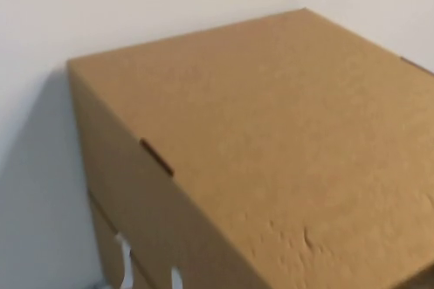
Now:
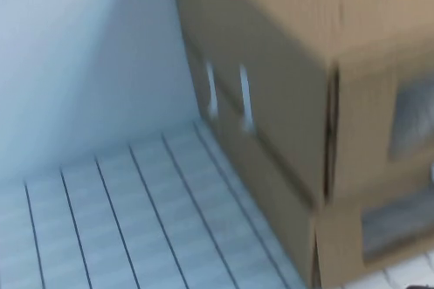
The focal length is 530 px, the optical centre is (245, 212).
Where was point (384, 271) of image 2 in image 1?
out of view
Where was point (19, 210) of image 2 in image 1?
out of view
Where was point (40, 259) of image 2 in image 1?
out of view
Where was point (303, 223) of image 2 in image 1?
out of view
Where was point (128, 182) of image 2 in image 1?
out of view
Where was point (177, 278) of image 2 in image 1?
out of view
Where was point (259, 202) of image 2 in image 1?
out of view
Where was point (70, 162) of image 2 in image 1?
out of view
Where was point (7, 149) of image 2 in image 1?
out of view
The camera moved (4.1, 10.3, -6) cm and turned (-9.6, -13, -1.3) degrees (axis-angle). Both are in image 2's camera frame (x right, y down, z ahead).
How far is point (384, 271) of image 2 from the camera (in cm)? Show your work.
Match in image 1: out of view, so can't triangulate
Depth ≈ 56.2 cm
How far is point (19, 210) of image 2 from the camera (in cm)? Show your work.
Match in image 1: out of view, so can't triangulate
Depth ≈ 70.6 cm
